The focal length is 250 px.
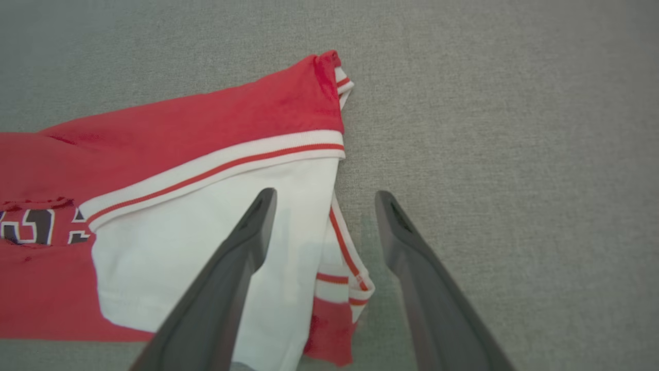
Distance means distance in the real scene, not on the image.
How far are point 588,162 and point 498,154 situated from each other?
0.183ft

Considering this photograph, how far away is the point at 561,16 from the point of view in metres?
0.184

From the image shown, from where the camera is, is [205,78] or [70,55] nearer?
[205,78]

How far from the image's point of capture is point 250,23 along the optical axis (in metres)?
0.206

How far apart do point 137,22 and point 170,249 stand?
0.737 feet

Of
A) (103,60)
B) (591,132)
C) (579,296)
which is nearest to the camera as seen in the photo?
(579,296)

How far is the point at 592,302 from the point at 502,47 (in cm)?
17.2

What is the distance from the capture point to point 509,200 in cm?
14.6

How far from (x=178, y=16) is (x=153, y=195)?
17.6cm

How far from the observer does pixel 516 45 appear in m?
0.178

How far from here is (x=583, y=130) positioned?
0.155m

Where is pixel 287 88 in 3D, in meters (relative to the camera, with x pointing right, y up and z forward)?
(-0.026, 0.059, 0.158)

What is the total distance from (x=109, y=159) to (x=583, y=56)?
1.110ft

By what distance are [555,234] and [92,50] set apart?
388 millimetres

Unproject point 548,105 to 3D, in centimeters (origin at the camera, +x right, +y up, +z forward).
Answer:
(14.6, 5.1, 16.1)

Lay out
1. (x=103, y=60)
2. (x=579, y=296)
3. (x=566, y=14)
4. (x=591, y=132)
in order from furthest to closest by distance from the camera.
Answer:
(x=103, y=60)
(x=566, y=14)
(x=591, y=132)
(x=579, y=296)

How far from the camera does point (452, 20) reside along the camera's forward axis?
189 mm

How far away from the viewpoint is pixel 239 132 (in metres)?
0.156

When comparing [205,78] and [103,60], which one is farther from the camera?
[103,60]

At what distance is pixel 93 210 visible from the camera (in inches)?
5.68

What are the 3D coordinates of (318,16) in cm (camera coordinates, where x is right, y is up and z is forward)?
(-0.8, 13.4, 20.2)

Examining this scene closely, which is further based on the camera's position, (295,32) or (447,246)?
(295,32)

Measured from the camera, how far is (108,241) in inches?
5.54
